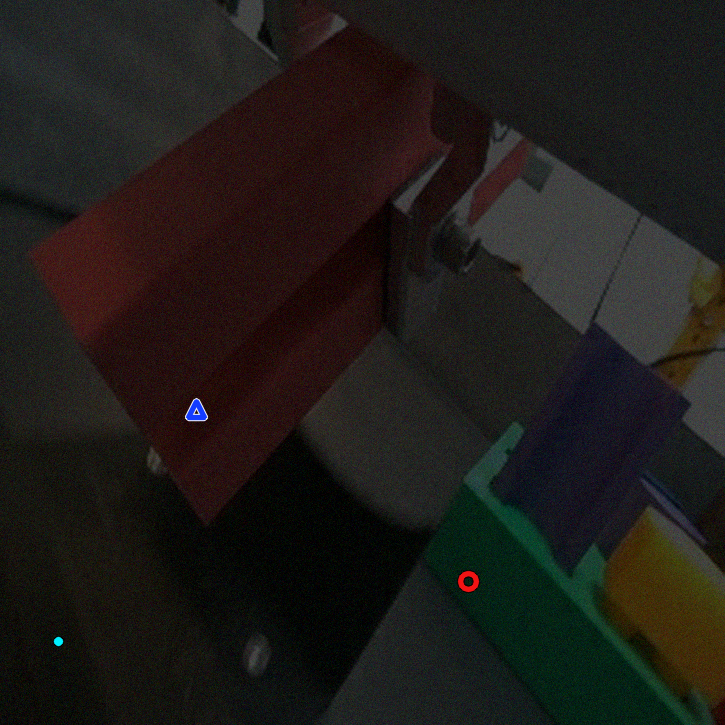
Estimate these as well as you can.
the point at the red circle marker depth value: 27.0 cm
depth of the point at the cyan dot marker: 12.4 cm
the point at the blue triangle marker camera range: 10.8 cm
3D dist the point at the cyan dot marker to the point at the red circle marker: 21.6 cm
